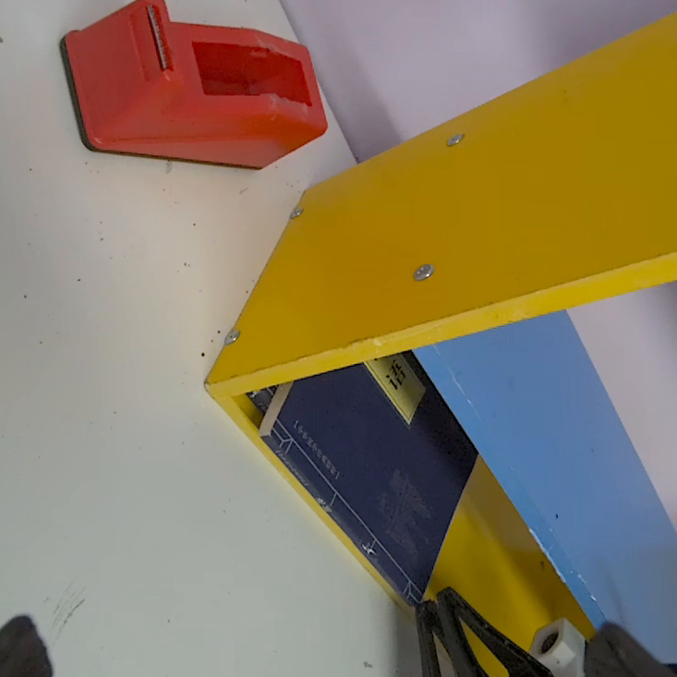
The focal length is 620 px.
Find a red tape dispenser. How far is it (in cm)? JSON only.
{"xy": [177, 90], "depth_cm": 32.2}
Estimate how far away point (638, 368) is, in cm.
63.5
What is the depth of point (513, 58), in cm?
53.7
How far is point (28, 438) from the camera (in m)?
0.283
